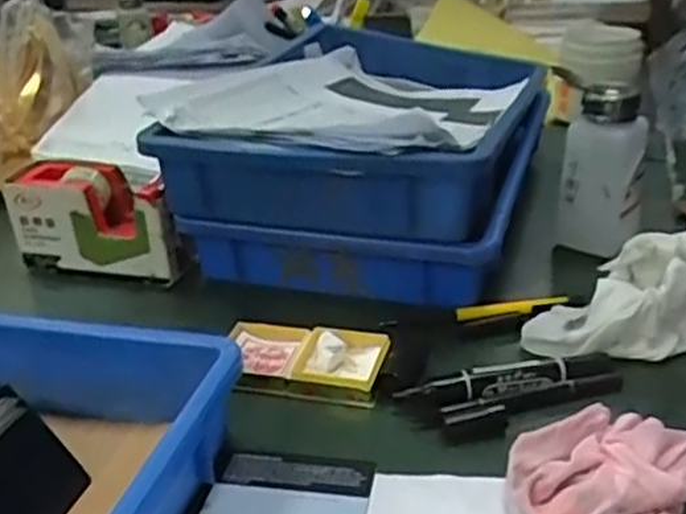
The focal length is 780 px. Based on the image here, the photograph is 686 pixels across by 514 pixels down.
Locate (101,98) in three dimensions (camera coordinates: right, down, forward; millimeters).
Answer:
(-263, -173, 850)

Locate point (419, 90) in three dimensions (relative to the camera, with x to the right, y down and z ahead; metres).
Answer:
(0.074, -0.160, 0.746)

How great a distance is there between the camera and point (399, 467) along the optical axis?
1.384 feet

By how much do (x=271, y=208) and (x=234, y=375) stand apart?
0.15 meters

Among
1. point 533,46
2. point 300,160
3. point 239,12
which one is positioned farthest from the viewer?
point 533,46

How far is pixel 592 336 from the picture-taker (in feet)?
1.58

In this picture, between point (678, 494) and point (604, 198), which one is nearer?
point (678, 494)

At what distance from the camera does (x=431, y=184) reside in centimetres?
48.5

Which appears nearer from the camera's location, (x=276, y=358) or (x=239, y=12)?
(x=276, y=358)

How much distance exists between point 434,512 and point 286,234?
0.23 meters

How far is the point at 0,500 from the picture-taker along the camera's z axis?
371 mm

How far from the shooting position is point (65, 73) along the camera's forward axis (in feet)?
2.91

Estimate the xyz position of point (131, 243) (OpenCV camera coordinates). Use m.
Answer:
(-0.160, -0.010, 0.590)

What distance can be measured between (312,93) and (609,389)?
363 mm

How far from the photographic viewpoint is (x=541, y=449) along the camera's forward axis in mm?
396

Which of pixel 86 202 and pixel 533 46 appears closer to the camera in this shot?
pixel 86 202

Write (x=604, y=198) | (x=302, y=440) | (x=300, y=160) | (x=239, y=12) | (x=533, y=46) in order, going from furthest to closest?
(x=533, y=46) > (x=239, y=12) > (x=604, y=198) > (x=300, y=160) > (x=302, y=440)

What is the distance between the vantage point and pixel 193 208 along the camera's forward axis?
553 mm

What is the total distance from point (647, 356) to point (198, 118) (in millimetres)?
355

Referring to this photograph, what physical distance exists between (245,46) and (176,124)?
31.0 centimetres

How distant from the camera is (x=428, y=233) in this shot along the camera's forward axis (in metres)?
0.51

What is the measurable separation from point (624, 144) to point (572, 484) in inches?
10.47

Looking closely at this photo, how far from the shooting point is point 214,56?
2.744ft
